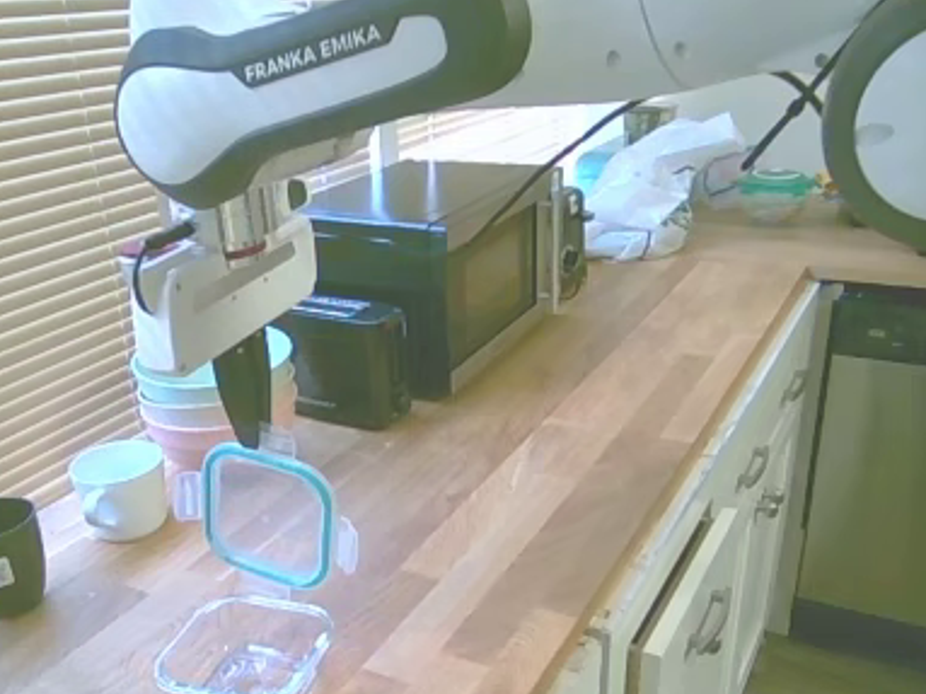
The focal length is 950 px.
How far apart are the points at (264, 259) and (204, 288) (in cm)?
7.8
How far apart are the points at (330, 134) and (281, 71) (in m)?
0.038
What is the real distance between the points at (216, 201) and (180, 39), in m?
0.086
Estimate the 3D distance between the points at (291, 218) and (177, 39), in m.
0.237
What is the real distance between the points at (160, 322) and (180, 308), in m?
0.017
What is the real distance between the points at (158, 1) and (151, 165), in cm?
14.0
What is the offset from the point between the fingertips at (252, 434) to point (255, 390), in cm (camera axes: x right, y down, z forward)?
0.6, -3.4, -2.8
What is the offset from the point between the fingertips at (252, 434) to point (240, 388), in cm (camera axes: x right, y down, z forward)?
-0.4, -3.5, -4.1
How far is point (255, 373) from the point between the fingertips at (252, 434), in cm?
5.6
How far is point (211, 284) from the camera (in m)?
0.680
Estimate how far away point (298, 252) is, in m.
0.772
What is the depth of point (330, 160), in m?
0.610
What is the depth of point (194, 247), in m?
0.674
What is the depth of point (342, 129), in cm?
48.2
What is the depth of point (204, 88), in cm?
50.1
